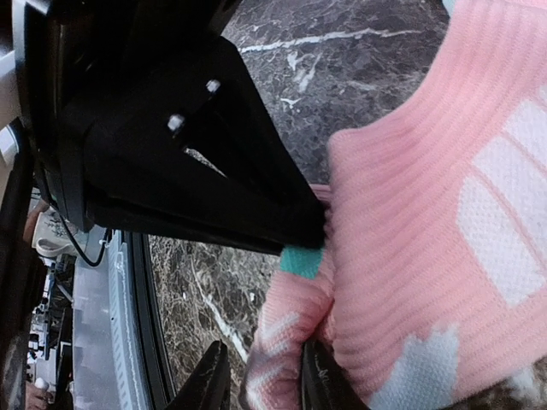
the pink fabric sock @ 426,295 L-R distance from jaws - right 4.4 centimetres
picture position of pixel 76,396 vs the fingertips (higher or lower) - lower
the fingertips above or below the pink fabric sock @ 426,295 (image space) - below
